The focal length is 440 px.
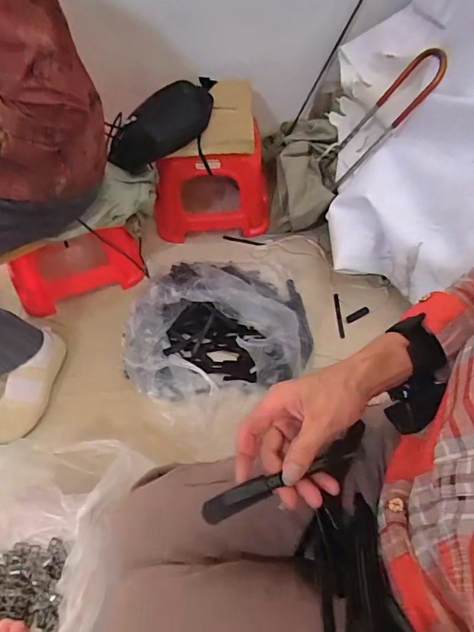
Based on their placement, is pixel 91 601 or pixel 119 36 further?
pixel 119 36

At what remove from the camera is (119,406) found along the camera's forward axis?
0.971 meters

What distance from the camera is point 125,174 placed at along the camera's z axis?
99.2 cm

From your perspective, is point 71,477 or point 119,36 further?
point 119,36

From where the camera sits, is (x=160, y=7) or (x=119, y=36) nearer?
(x=160, y=7)

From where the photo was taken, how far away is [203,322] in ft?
3.511

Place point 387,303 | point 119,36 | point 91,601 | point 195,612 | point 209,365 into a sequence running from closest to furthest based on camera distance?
point 195,612 < point 91,601 < point 209,365 < point 387,303 < point 119,36

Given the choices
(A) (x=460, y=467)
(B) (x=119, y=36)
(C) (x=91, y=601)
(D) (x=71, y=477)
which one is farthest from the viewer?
(B) (x=119, y=36)

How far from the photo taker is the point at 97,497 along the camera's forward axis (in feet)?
2.030

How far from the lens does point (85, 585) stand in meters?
0.584

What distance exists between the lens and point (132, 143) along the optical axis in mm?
1094

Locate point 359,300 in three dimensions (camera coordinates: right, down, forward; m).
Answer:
(0.314, -0.039, 1.126)

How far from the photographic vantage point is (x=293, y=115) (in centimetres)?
175.5

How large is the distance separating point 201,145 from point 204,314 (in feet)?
1.342

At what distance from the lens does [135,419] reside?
94.9 centimetres

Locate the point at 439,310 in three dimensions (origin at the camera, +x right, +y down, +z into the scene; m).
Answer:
(0.193, -0.005, 0.421)

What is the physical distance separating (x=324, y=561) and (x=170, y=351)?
0.638 m

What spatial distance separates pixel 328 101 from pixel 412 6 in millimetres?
307

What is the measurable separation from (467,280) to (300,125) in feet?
3.379

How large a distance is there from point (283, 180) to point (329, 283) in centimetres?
33.9

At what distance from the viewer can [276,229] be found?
4.232 feet

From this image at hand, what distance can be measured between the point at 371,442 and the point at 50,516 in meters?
0.469

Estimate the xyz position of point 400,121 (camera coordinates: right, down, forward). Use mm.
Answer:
(410, -488, 1095)
